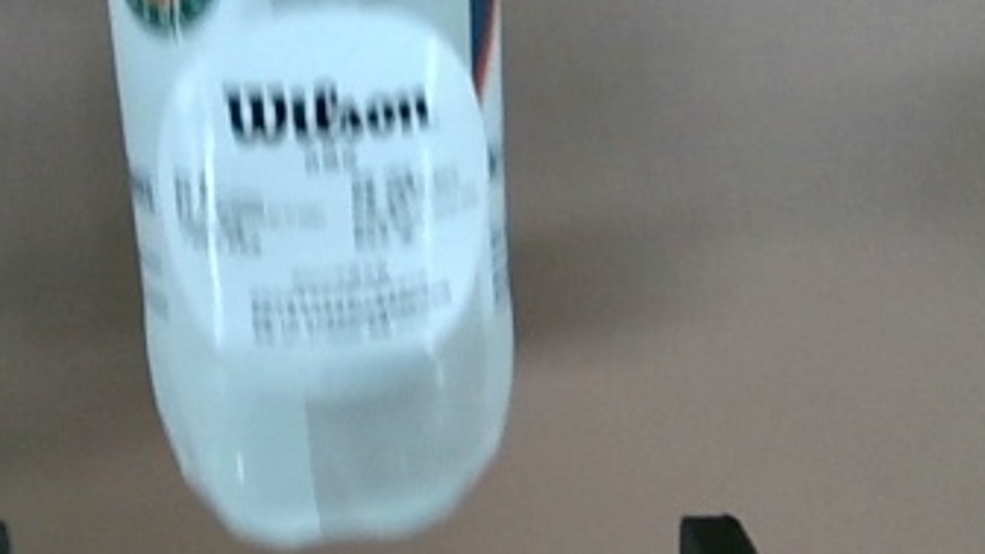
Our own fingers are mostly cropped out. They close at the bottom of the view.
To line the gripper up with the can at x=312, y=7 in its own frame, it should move 0.7 centimeters left and 7.6 centimeters up.
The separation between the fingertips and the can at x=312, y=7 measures 8.2 centimeters.
